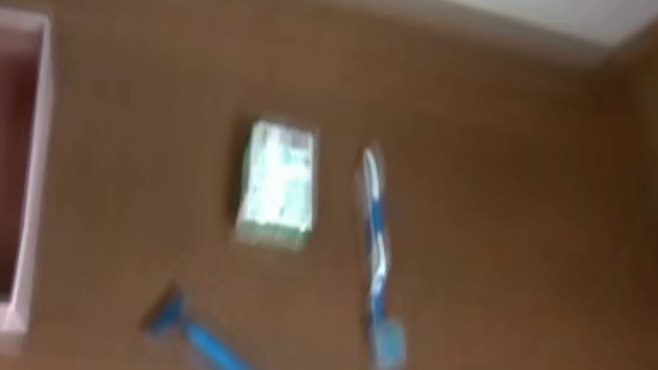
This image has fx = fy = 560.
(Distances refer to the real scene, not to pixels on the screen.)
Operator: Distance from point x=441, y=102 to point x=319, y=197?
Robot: approx. 19 cm
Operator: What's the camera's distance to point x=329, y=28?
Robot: approx. 58 cm
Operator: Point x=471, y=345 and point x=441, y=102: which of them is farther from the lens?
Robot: point x=441, y=102
